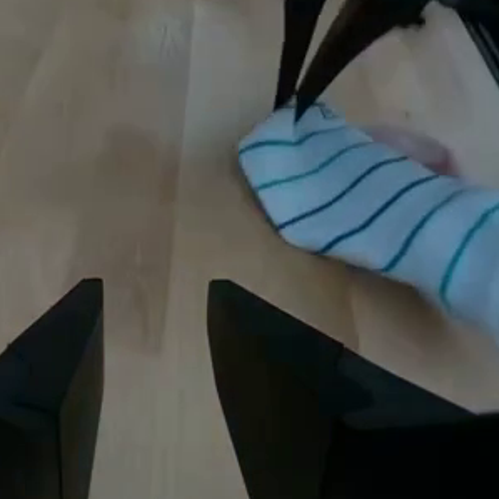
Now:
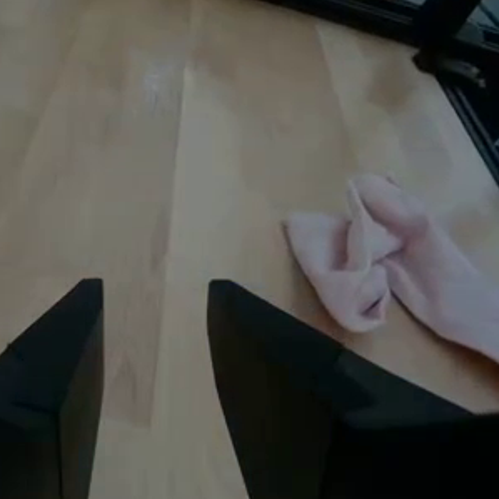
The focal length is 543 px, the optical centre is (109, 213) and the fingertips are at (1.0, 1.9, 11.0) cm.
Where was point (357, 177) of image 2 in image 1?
[376, 113]
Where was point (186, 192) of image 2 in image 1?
[196, 130]
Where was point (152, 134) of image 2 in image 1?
[161, 68]
